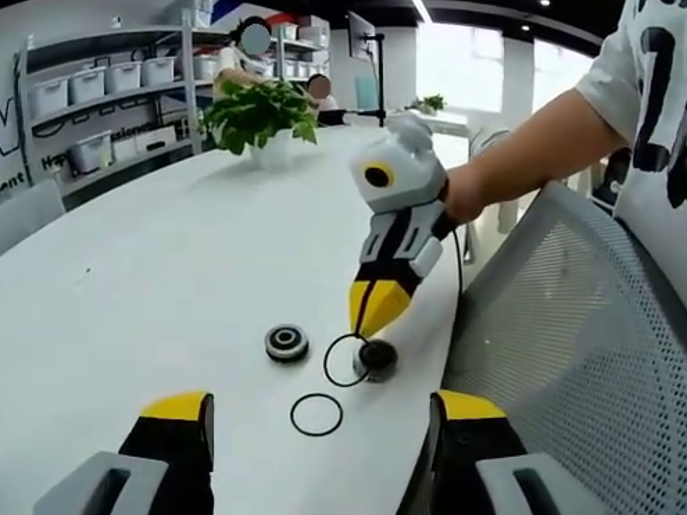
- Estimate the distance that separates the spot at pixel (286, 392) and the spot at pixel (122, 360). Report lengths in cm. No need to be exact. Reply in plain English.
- The straight-line distance between the spot at pixel (286, 392) and the spot at pixel (122, 360) is 20 centimeters.
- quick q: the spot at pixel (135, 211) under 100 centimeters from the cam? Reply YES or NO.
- YES.
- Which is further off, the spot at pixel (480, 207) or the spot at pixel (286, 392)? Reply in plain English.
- Comparing how far the spot at pixel (480, 207) and the spot at pixel (286, 392) are from the camera, the farther is the spot at pixel (480, 207).
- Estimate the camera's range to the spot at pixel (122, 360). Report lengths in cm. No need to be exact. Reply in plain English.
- In camera coordinates, the spot at pixel (122, 360) has a depth of 25 centimeters.
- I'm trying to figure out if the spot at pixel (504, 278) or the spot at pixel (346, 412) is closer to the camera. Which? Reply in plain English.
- The nearer to the camera, of the spot at pixel (504, 278) and the spot at pixel (346, 412), is the spot at pixel (346, 412).
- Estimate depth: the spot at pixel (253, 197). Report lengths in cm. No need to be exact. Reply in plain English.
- From where the picture was taken, the spot at pixel (253, 197) is about 66 centimeters away.
